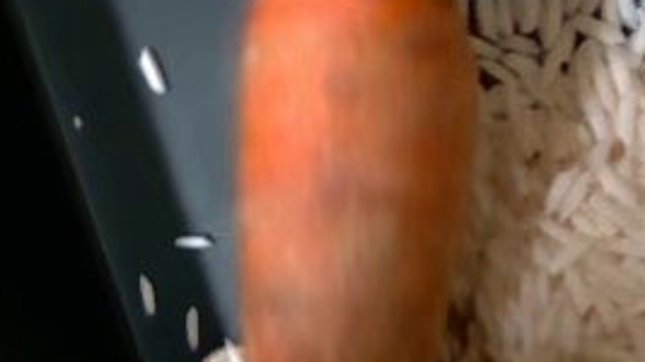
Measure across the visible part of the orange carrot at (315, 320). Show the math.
Physical size ≈ 2.5 cm
Endpoints: (240, 320), (443, 320)
Size in pixels = 443 - 240 = 203 px
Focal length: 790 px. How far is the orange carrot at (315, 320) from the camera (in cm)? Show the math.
Depth = focal length * physical size / size in pixels = 790 * 2.5 / 203 = 9.7 cm
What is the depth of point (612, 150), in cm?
10.2
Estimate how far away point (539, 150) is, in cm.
10.3
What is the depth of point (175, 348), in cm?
13.6
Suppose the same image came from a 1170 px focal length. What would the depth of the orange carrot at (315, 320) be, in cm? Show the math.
Depth = focal length * physical size / size in pixels = 1170 * 2.5 / 203 = 14.4 cm
